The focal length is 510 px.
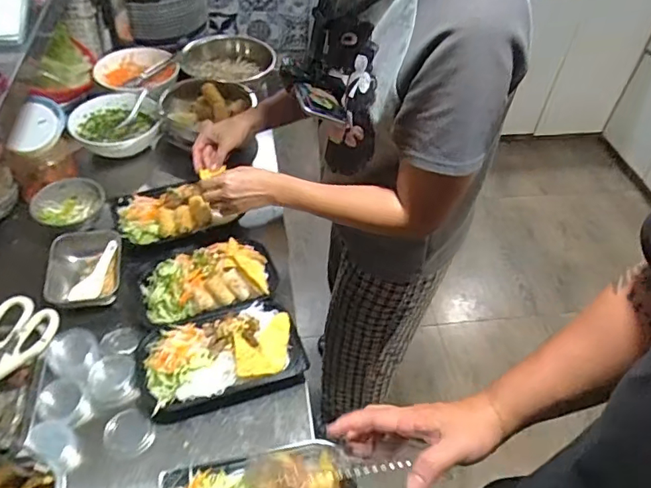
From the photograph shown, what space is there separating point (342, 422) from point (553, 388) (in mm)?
203

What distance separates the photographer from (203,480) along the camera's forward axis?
60.5cm

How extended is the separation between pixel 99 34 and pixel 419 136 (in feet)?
3.463

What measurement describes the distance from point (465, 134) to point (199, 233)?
484 mm

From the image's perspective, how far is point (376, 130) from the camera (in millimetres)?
710

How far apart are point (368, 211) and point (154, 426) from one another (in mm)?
419

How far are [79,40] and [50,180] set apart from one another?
0.528 metres

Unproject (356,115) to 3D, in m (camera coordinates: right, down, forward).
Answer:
(0.042, -0.174, 0.696)

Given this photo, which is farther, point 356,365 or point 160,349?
point 356,365

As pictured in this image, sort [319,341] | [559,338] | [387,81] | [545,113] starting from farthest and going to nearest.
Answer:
[545,113] → [319,341] → [387,81] → [559,338]

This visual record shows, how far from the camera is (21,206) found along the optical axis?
0.931m

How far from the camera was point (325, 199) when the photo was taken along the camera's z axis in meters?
0.773

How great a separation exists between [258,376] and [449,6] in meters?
0.546

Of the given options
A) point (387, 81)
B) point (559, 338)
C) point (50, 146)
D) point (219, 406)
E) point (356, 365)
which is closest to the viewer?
point (559, 338)

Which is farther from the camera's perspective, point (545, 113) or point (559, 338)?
point (545, 113)

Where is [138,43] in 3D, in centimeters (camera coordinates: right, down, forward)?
(-45.1, -48.3, 123.4)

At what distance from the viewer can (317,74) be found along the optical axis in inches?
29.19

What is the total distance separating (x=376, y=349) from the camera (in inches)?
44.11

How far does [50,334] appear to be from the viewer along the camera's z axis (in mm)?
710

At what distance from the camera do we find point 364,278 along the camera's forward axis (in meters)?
0.967

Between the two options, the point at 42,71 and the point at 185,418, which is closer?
the point at 185,418

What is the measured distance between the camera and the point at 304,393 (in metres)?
0.725

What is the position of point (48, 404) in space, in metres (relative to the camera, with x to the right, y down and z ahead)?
(-0.365, 0.211, 0.674)
